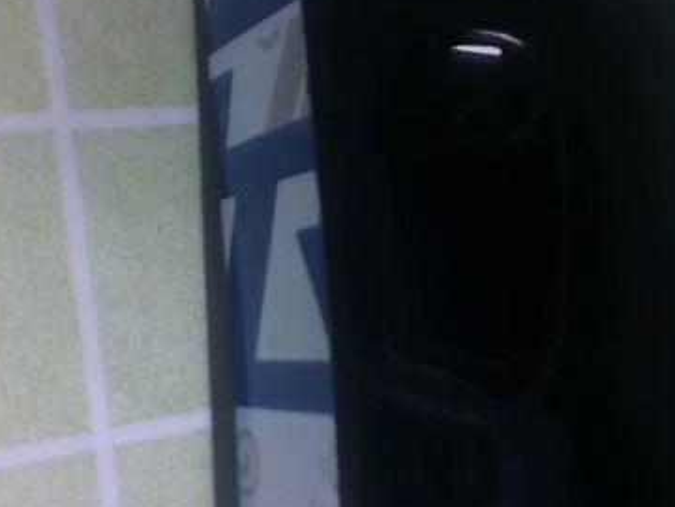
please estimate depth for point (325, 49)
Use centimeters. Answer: 14.8 cm
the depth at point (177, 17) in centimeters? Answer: 18.2 cm
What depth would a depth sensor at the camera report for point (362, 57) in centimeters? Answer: 16.1 cm
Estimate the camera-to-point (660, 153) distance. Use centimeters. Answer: 16.8 cm
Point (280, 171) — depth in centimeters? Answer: 15.5 cm
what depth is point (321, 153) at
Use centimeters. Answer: 14.8 cm
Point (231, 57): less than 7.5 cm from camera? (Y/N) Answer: N
